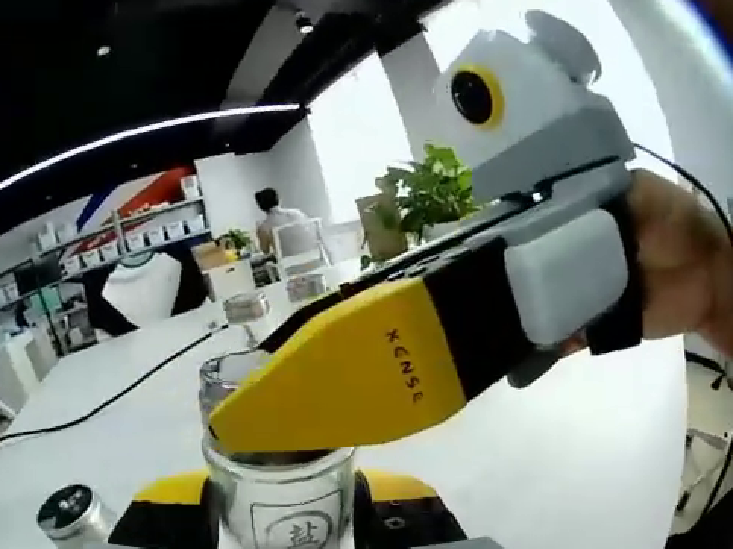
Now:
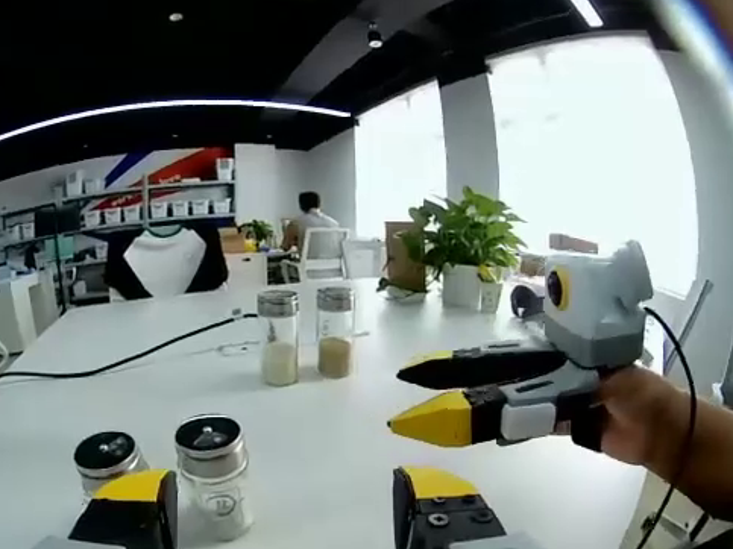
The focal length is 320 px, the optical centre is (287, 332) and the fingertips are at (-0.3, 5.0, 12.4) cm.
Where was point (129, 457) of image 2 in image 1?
[88, 509]
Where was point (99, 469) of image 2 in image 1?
[60, 528]
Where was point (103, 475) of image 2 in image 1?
[67, 534]
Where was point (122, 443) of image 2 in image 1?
[80, 497]
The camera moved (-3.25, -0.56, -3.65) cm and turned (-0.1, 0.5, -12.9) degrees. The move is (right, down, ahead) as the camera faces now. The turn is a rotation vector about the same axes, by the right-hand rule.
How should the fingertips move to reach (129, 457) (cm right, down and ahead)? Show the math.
In image 1: (88, 509)
Lens distortion: too large to triangulate
Depth by eye ≈ 16.1 cm
Right of the camera ≈ -9.3 cm
Down from the camera ≈ 7.4 cm
Offset = (right, down, depth) - fingertips = (-9.3, 7.4, 16.1) - (-0.3, 5.0, 12.4) = (-9.0, 2.4, 3.7) cm
Between the fingers? no
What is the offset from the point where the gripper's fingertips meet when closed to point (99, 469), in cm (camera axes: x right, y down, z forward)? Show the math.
In image 1: (60, 528)
Lens distortion: too large to triangulate
Depth by eye ≈ 14.6 cm
Right of the camera ≈ -10.7 cm
Down from the camera ≈ 7.8 cm
Offset = (right, down, depth) - fingertips = (-10.7, 7.8, 14.6) - (-0.3, 5.0, 12.4) = (-10.4, 2.8, 2.2) cm
Between the fingers? no
